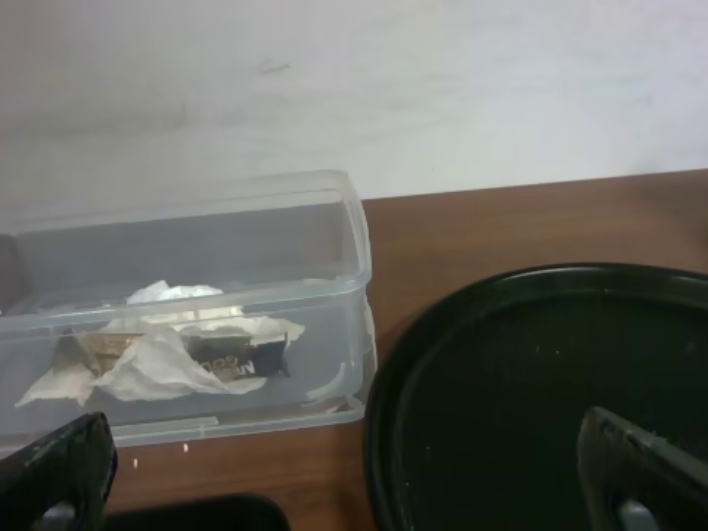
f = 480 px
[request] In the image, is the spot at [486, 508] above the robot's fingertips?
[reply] No.
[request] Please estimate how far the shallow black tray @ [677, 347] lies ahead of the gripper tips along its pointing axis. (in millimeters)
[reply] Still 216 millimeters.
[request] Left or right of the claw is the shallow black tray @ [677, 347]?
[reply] I'd say right.
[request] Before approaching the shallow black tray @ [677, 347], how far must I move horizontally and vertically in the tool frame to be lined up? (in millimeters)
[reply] The gripper should go 239 millimeters to the right and 133 millimeters down.
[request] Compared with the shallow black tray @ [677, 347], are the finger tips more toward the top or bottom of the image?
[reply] The finger tips are nearer the bottom of the image than the shallow black tray @ [677, 347].
